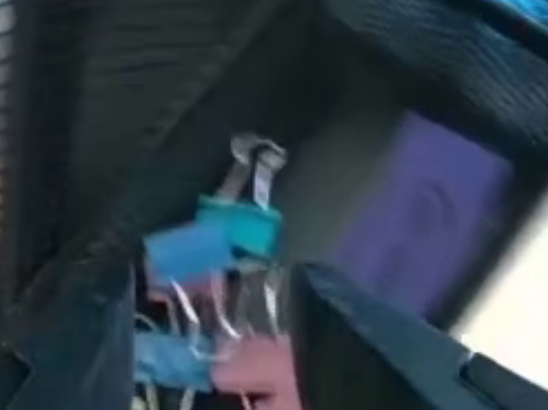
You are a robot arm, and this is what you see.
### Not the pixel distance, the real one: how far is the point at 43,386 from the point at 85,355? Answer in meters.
0.008 m

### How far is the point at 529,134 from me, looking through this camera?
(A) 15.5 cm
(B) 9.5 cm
A

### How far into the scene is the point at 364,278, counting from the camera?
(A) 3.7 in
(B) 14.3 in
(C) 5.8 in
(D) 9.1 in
C

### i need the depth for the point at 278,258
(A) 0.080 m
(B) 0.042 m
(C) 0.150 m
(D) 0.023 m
C

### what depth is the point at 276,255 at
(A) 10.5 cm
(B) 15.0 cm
B

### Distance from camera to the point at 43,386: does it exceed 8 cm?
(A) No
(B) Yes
A

